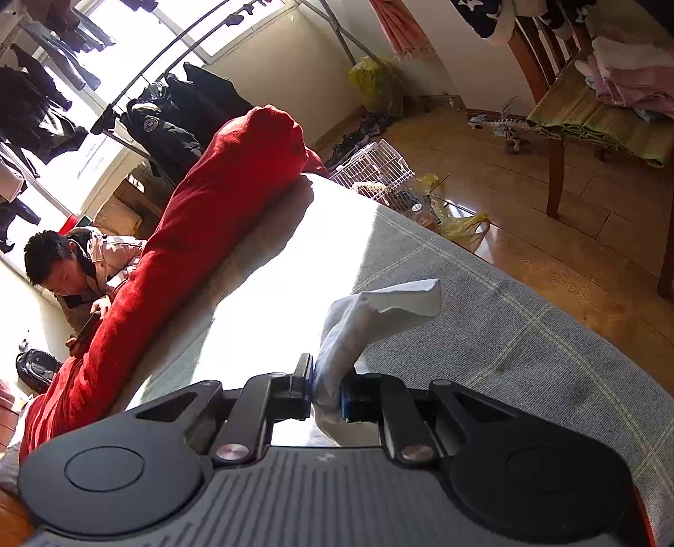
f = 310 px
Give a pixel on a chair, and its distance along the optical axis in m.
<555, 175>, 0.61 metres

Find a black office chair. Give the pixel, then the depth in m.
Not found

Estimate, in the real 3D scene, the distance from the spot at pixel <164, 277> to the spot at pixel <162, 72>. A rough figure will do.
1.75 metres

